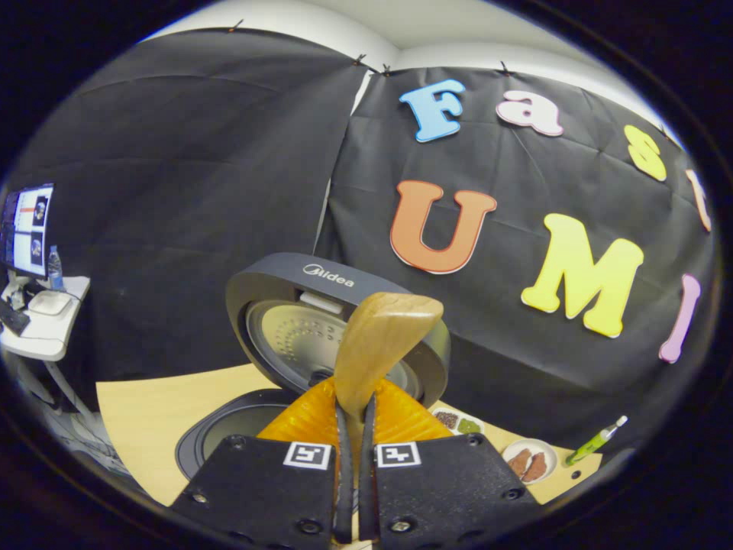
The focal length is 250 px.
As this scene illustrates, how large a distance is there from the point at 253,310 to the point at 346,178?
0.782m

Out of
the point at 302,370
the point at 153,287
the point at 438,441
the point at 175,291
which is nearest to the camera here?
the point at 438,441

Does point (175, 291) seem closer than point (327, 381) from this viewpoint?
No

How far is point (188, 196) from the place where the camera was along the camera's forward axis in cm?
80.7

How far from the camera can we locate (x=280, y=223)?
2.650 feet

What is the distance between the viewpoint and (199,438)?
0.483 ft

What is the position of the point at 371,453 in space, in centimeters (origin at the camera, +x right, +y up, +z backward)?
(0.3, -7.1, -6.4)

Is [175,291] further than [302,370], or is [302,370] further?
[175,291]

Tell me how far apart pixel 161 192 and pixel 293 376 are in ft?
3.483

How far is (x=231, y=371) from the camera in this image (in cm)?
43.2

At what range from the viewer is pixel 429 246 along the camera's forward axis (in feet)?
2.366

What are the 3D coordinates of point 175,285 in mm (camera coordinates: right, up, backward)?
(-877, -49, -879)

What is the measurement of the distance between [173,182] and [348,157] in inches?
29.92

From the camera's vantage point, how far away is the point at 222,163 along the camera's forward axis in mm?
773

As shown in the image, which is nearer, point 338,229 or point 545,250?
point 545,250

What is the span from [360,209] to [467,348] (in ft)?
2.001

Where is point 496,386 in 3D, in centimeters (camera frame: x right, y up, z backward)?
(38.7, -36.2, -57.1)

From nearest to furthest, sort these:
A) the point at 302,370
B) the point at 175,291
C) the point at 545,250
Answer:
the point at 302,370, the point at 545,250, the point at 175,291

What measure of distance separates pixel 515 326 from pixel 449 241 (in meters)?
0.342

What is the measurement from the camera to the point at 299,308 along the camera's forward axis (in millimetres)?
176

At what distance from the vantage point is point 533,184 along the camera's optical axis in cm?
55.6

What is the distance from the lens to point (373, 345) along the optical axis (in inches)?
3.72

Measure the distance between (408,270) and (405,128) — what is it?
0.580 meters
